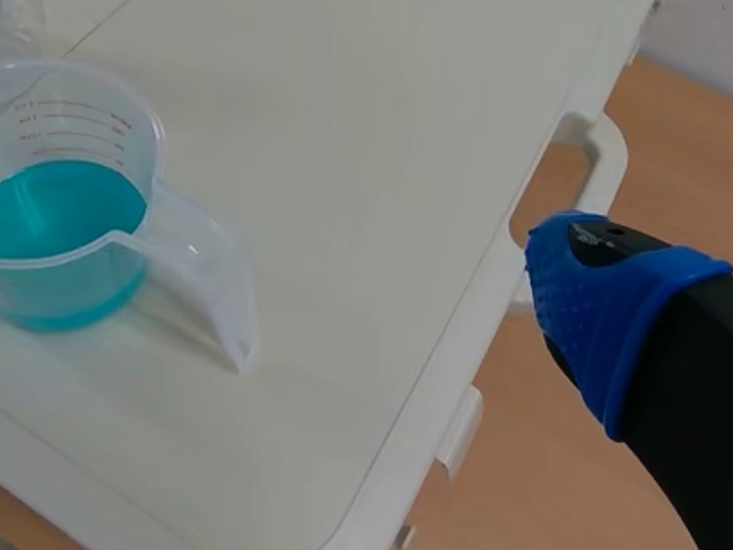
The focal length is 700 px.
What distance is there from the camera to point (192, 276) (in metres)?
0.256

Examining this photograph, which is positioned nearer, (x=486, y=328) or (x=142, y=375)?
(x=142, y=375)

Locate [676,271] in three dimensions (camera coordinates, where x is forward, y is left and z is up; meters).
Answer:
(0.089, -0.038, 0.001)

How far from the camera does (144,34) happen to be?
1.261 feet

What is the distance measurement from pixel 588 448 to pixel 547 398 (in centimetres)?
4.5

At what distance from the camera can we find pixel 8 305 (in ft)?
0.887

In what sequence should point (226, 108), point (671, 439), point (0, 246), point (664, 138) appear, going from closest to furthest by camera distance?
point (671, 439), point (0, 246), point (226, 108), point (664, 138)

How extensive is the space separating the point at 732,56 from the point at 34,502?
0.744 metres

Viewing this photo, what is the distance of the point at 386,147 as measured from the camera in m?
0.379

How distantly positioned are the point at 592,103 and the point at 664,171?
12.53 inches

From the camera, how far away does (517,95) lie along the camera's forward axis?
1.350 feet

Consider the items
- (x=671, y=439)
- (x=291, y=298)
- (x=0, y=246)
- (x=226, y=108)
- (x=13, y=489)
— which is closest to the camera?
(x=671, y=439)

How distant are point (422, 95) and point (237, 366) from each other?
0.190 m

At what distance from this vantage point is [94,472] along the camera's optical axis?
28.0 cm

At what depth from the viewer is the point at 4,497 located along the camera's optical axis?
27.4cm

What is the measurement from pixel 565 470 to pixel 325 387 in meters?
0.284

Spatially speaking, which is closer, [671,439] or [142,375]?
[671,439]

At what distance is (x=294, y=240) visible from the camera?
344 mm

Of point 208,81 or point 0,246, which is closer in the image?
point 0,246

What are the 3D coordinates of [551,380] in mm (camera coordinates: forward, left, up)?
(559, -140, -80)

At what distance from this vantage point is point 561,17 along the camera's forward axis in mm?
447

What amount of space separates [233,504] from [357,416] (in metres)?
0.064

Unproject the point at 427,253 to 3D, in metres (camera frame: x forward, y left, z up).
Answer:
(0.355, -0.030, 0.011)
